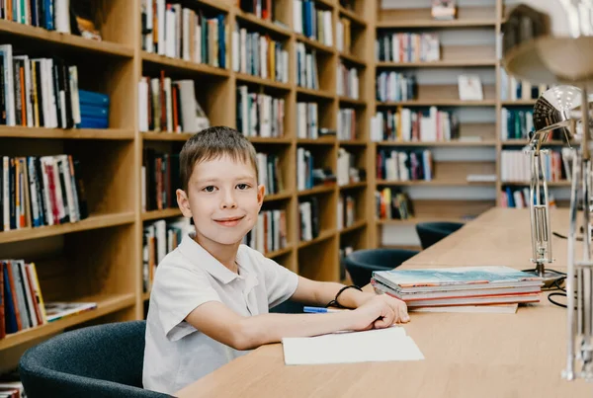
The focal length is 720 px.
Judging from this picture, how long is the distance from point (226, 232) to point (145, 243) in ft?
4.94

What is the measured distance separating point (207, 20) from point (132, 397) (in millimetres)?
2576

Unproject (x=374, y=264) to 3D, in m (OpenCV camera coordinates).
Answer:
(0.31, 0.26, 2.84)

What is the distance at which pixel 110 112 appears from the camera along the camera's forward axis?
9.34 feet

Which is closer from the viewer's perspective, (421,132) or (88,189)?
(88,189)

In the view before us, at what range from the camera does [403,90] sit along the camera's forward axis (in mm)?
5969

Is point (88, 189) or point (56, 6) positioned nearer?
point (56, 6)

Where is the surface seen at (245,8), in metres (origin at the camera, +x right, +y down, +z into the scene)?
(-0.27, -1.02, 3.84)

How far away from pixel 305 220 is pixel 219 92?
53.3 inches

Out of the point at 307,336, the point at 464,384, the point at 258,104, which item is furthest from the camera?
the point at 258,104

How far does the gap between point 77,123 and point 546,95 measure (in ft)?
5.31

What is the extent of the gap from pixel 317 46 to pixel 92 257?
2.50 m

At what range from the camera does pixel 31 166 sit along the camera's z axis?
233 cm

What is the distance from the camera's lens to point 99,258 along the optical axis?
2881 mm

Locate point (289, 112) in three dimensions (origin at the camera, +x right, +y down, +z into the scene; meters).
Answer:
(-0.04, -0.53, 4.37)

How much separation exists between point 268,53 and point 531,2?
3.49 meters

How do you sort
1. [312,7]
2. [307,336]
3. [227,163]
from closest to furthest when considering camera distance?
[307,336]
[227,163]
[312,7]

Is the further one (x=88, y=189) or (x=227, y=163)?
(x=88, y=189)

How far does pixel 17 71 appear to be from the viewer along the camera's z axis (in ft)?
7.44

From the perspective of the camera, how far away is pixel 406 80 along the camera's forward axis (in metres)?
5.94

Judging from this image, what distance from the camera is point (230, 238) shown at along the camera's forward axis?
148 centimetres

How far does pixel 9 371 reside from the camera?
2617 millimetres

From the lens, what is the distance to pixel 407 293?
1518mm
